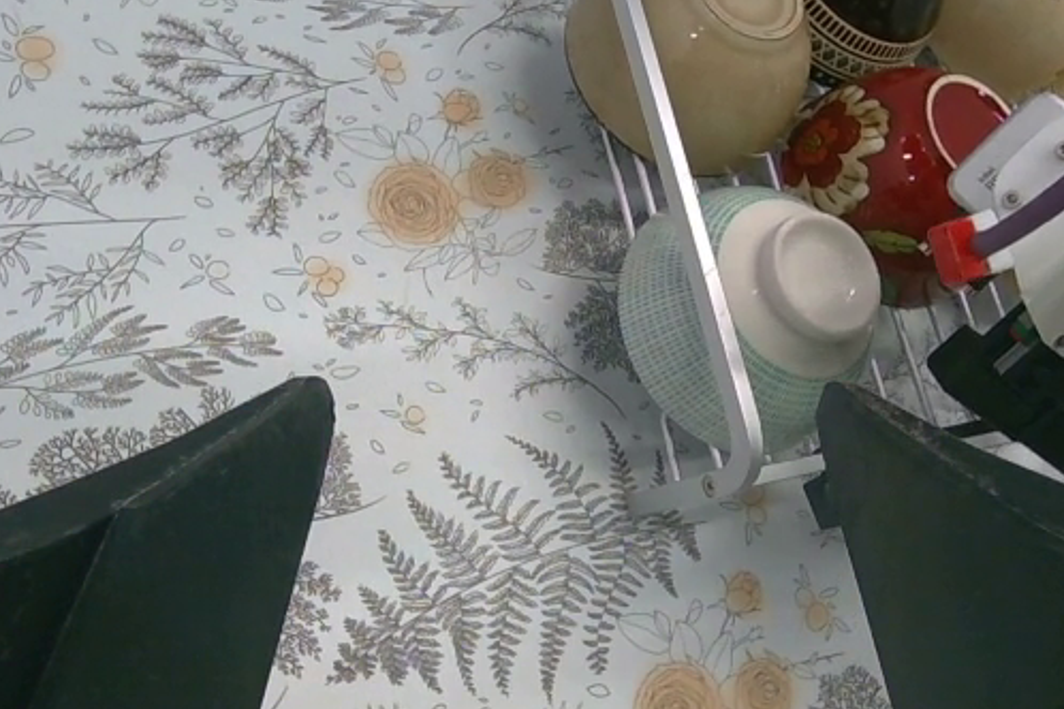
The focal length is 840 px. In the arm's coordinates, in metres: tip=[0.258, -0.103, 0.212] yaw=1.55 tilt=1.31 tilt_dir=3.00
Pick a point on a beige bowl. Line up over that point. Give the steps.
Beige bowl: at (723, 1)
Going straight down, the gripper lands at: (372, 534)
Gap right in the picture ≈ 0.095 m
Gap up in the picture ≈ 0.194 m
Picture right, in the arm's axes = (cos(yaw), sin(yaw)) = (cos(1.55), sin(1.55)) = (0.021, 1.000)
Picture up, in the arm's axes = (-sin(yaw), cos(yaw)) = (-1.000, 0.021)
Move = gap right * picture right + gap up * picture up = 0.095 * (0.021, 1.000) + 0.194 * (-1.000, 0.021) = (-0.192, 0.099) m
Goal = tip + move = (0.258, -0.103) + (-0.192, 0.099) = (0.066, -0.004) m
Distance to move = sqrt((-0.192)^2 + 0.099^2) = 0.216 m
Lined up before moving (within 0.02 m)? 0.216 >= 0.02, so no
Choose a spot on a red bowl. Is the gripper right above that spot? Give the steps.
Red bowl: at (877, 150)
Going straight down, the gripper lands at: (372, 534)
Gap right in the picture ≈ 0.175 m
Gap up in the picture ≈ 0.153 m
Picture right, in the arm's axes = (cos(yaw), sin(yaw)) = (cos(1.55), sin(1.55)) = (0.021, 1.000)
Picture up, in the arm's axes = (-sin(yaw), cos(yaw)) = (-1.000, 0.021)
Move = gap right * picture right + gap up * picture up = 0.175 * (0.021, 1.000) + 0.153 * (-1.000, 0.021) = (-0.149, 0.178) m
Goal = tip + move = (0.258, -0.103) + (-0.149, 0.178) = (0.109, 0.075) m
Distance to move = sqrt((-0.149)^2 + 0.178^2) = 0.232 m
Lined up (within 0.02 m)? 0.232 >= 0.02, so no
